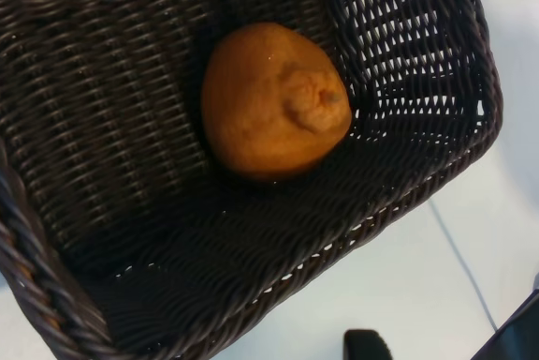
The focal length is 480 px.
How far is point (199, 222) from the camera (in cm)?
26.8
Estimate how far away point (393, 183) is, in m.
0.25
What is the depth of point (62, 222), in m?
0.23
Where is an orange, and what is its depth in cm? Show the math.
Position in the image: (272, 99)
Endpoints: (235, 31), (304, 170)
Size in the image = √((304 - 235)² + (170 - 31)²) = 155 px
Real size ≈ 8.7 cm
Distance from the camera = focal length × real size / size in the image = 480 × 8.7 / 155 = 26.9 cm
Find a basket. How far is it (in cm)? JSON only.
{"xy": [1, 221], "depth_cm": 15.9}
